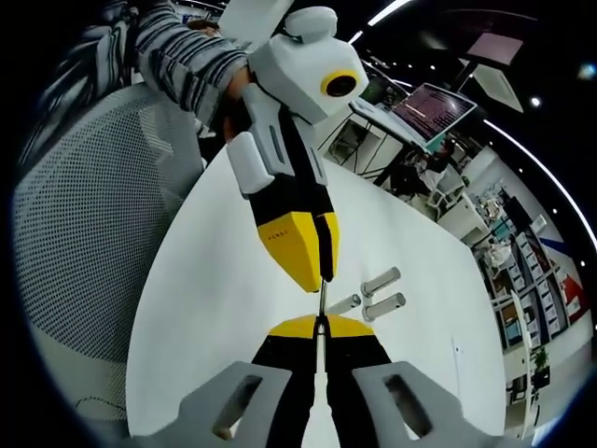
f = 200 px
The real-world distance between point 231,281 and point 336,283 is approximately 14 cm.
Measured from the camera, point 385,82 is 406 cm away.
Measured from the camera, the farther of point 420,222 and point 336,283 is point 420,222.
